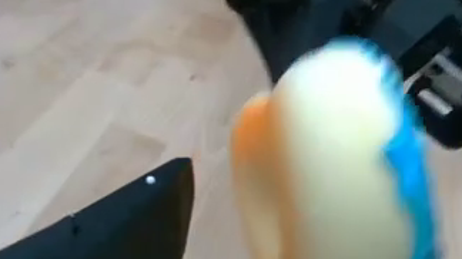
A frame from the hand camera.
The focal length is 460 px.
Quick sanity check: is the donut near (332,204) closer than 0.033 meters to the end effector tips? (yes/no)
Yes.
